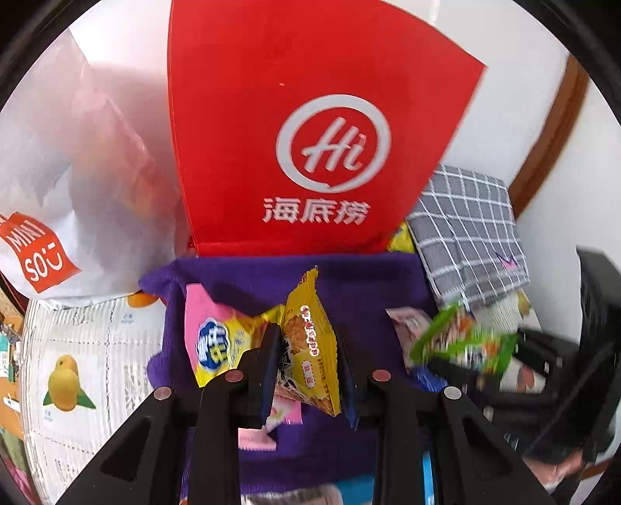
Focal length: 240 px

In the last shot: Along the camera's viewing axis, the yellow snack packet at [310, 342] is 9.4 cm out.
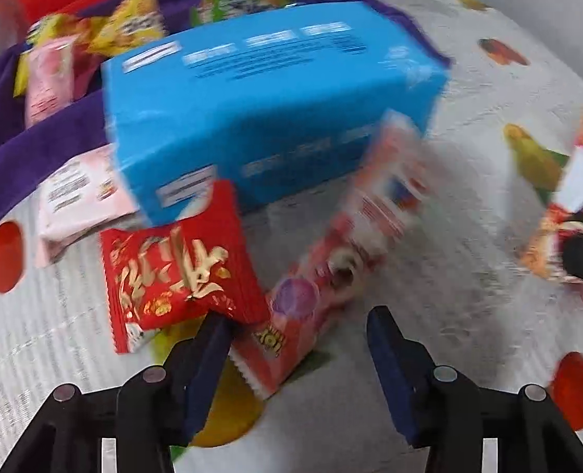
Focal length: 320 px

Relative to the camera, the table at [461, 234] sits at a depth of 14.5 cm.
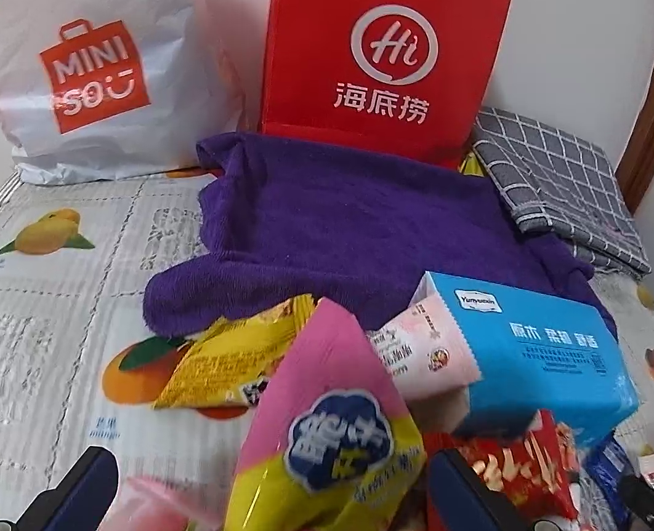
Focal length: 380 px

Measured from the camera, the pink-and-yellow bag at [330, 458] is 10.4 cm away.
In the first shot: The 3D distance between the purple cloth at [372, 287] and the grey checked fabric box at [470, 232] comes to 19.4 cm.
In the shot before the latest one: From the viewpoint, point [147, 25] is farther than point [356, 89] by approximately 7.4 cm.
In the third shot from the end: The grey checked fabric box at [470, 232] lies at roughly 29.9 cm from the camera.
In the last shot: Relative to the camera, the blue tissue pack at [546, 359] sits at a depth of 16.7 cm.
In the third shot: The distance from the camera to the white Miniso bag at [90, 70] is 24.5 cm.
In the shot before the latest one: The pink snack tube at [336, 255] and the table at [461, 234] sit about 7.8 cm from each other.
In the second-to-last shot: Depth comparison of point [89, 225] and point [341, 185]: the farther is point [341, 185].
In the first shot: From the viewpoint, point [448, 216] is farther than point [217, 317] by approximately 14.1 cm.
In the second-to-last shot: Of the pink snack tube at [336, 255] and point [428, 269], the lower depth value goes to the pink snack tube at [336, 255].
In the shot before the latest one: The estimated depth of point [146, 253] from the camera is 11.0 cm.
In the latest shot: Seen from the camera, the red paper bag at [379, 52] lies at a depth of 31.4 cm.
